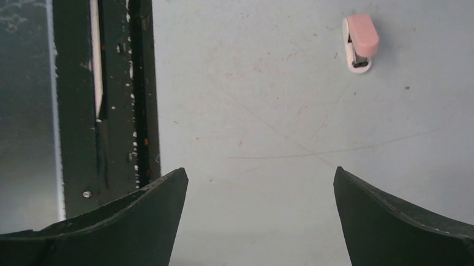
the pink stapler lateral displacement:
Right: 107 mm.
